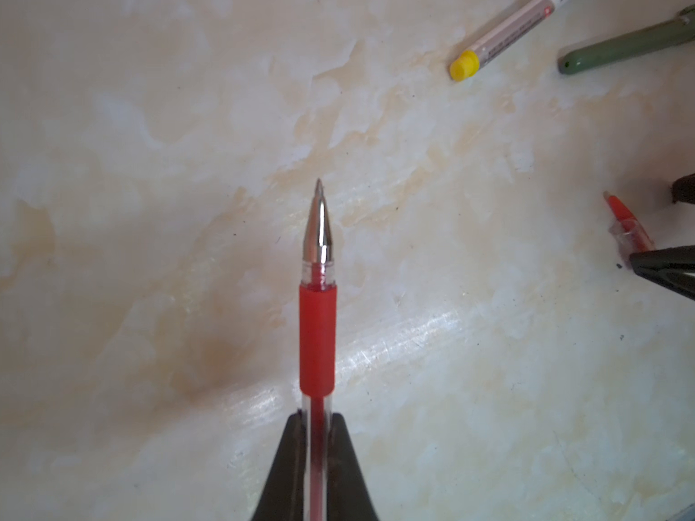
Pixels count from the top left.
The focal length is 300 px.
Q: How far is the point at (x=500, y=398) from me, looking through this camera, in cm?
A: About 17.4 cm.
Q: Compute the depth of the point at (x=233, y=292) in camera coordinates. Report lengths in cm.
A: About 12.6 cm.
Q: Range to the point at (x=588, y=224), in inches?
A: About 7.2 in.
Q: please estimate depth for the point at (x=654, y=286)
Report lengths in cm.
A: About 20.1 cm.
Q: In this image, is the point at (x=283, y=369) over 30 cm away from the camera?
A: No.
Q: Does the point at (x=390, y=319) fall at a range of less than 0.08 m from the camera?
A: No.
